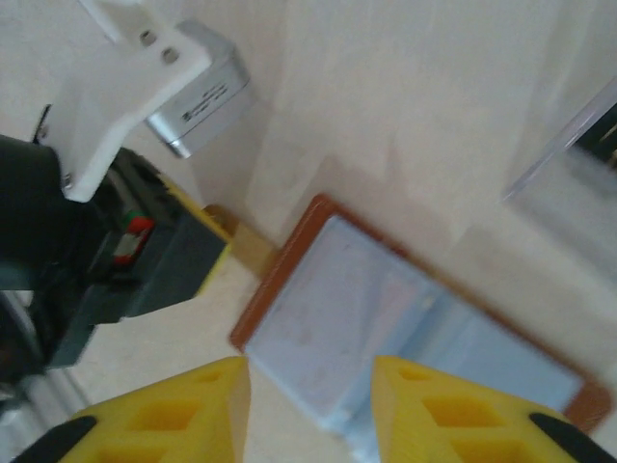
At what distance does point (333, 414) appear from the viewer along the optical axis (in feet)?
0.629

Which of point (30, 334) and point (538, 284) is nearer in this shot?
point (538, 284)

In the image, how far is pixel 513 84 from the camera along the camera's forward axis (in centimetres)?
17.3

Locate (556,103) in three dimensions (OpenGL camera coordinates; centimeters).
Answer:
(11.2, 5.7, -16.6)

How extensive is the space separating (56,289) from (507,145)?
7.85 inches

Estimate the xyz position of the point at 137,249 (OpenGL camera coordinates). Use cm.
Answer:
(-6.1, -0.6, -13.8)

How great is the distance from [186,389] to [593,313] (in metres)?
0.170

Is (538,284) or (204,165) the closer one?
(538,284)

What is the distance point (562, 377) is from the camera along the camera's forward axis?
16.3cm

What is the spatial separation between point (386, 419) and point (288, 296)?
132 mm

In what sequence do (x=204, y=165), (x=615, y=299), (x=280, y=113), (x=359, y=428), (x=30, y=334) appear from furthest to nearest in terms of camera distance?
(x=30, y=334) → (x=204, y=165) → (x=280, y=113) → (x=359, y=428) → (x=615, y=299)

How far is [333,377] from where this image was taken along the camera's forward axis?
0.193 metres

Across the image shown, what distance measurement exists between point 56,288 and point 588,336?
21.6 centimetres

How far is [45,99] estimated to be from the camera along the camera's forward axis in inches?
12.07

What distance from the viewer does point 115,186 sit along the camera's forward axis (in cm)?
14.1

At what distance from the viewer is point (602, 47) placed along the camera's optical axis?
0.160 meters

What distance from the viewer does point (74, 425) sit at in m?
0.061

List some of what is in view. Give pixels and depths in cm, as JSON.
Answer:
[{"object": "white bracket", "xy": [135, 68], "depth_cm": 12.7}]
